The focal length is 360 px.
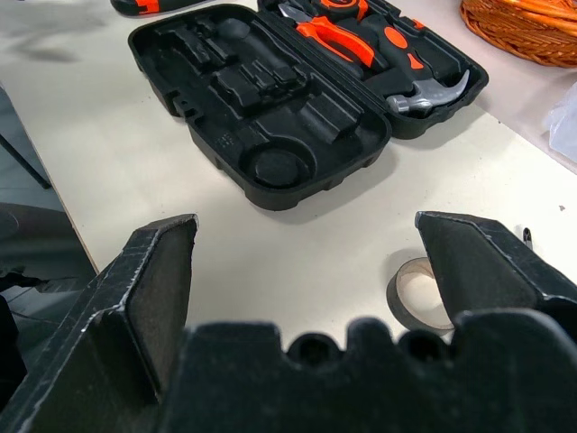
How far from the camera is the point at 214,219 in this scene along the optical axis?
0.25 metres

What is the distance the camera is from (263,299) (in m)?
0.23

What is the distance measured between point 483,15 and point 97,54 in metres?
0.42

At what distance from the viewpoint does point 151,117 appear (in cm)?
30.5

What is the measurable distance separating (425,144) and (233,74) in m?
0.18

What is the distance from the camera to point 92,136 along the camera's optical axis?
0.940 ft

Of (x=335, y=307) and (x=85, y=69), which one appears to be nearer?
(x=335, y=307)

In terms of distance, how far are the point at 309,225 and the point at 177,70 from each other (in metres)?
0.20

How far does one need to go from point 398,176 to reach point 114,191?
223mm

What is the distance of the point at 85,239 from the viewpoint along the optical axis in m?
0.23

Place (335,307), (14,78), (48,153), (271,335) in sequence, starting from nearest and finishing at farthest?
(271,335) → (335,307) → (48,153) → (14,78)

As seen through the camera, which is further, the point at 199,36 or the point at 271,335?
the point at 199,36

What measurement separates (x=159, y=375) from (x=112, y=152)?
256 mm

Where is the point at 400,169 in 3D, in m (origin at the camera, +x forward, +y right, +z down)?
(0.303, 0.098, -0.038)

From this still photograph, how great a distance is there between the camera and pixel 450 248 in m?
0.09

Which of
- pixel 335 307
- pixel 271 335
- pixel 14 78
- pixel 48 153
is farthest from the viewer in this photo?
pixel 14 78

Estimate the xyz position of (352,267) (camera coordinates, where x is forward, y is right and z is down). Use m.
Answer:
(0.245, 0.046, 0.037)

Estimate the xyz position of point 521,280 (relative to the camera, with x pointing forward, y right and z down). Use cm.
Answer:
(6.1, 4.1, 1.1)

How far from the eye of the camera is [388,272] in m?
0.25

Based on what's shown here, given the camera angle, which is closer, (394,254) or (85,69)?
(394,254)

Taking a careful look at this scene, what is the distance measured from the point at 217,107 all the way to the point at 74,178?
125 millimetres

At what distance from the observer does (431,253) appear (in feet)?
0.32

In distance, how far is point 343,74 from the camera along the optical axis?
328 mm
